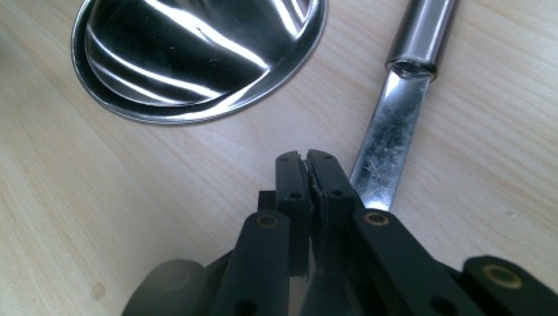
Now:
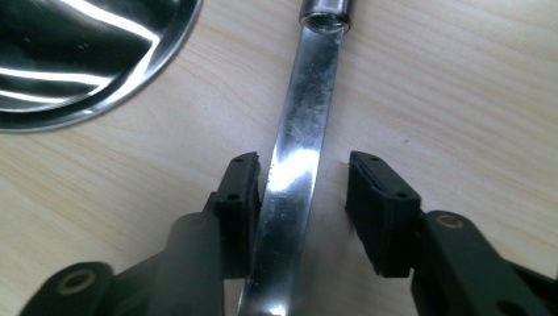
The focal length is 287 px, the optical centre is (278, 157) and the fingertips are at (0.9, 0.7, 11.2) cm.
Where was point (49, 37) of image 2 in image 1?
[188, 49]
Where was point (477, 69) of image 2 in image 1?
out of view
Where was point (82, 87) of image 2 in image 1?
[198, 96]
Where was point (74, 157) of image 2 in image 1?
[179, 152]
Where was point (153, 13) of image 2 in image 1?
[270, 48]
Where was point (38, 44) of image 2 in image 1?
[179, 52]
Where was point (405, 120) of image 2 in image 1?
[511, 190]
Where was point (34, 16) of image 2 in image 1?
[180, 32]
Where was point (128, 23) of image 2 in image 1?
[248, 52]
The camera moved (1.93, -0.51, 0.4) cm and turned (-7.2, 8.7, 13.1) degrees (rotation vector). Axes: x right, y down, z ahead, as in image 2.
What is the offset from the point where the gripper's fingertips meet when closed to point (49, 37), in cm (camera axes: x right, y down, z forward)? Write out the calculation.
In image 1: (188, 49)
Lens distortion: small
Without the rotation = (188, 49) rotated by (7.2, -8.7, -13.1) degrees = (101, 28)
Parallax in x = 101 − 49 = 52 px
Pixels from centre = 101 − 278 = -177 px
Depth = (focal length × move right − pixels from centre × move ahead) / parallax = (287 × 1.93 − (-177) × 0.4) / 52 = (553.91 − (-70.8)) / 52 = 624.71 / 52 = 12.0 cm
Right of the camera = (x − centre x) × depth / focal length = (49 − 278) × 12.0 / 287 = -9.6 cm
Down from the camera = (y − centre y) × depth / focal length = (37 − 157) × 12.0 / 287 = -5.0 cm
From the fingertips = (right, down, depth) − fingertips = (-9.6, -5.0, 12.0) − (0.9, 0.7, 11.2) = (-10.5, -5.7, 0.8) cm
Would the fingertips close on that exact spot? no
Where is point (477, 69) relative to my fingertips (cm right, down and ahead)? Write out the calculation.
In image 1: out of view, so can't triangulate
Estimated depth ≈ 12.2 cm
Right of the camera = (x − centre x) × depth / focal length = (477 − 278) × 12.2 / 287 = 8.5 cm
Down from the camera = (y − centre y) × depth / focal length = (69 − 157) × 12.2 / 287 = -3.7 cm
From the fingertips = (right, down, depth) − fingertips = (8.5, -3.7, 12.2) − (0.9, 0.7, 11.2) = (7.6, -4.4, 1.0) cm
Would the fingertips close on that exact spot? no
